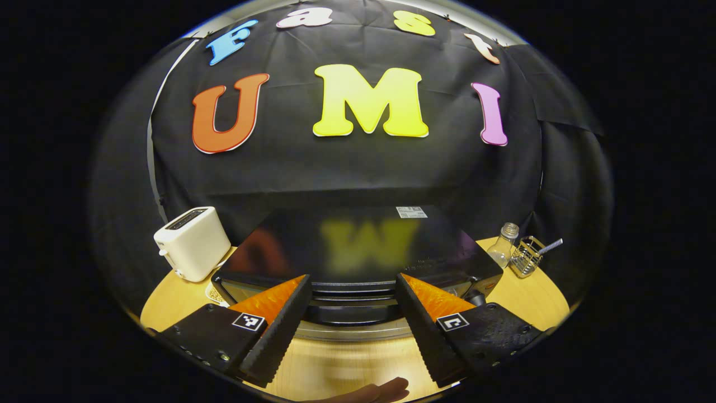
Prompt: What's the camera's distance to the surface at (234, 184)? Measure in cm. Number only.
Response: 43.9

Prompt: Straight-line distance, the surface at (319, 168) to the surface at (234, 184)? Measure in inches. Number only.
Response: 10.5

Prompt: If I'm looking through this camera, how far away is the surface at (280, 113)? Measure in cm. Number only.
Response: 40.4

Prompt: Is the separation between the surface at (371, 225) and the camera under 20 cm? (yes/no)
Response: No.

